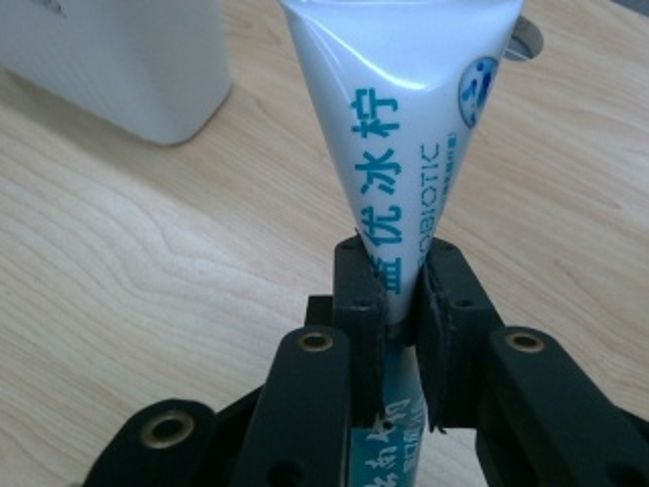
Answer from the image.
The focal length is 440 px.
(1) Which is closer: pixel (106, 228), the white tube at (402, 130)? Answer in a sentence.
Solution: Of pixel (106, 228) and the white tube at (402, 130), the lower depth value goes to the white tube at (402, 130).
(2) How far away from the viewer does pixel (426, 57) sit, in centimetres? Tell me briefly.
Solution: In camera coordinates, pixel (426, 57) has a depth of 6.2 centimetres.
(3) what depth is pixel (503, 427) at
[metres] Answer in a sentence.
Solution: From where the picture was taken, pixel (503, 427) is about 0.067 metres away.
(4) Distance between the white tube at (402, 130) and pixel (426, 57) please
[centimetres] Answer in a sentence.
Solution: Measured point to point, the white tube at (402, 130) and pixel (426, 57) are 1.1 centimetres apart.
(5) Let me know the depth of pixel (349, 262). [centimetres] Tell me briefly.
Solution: The depth of pixel (349, 262) is 9.1 centimetres.
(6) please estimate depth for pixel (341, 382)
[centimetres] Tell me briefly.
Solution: Along the camera's viewing axis, pixel (341, 382) is 6.2 centimetres out.
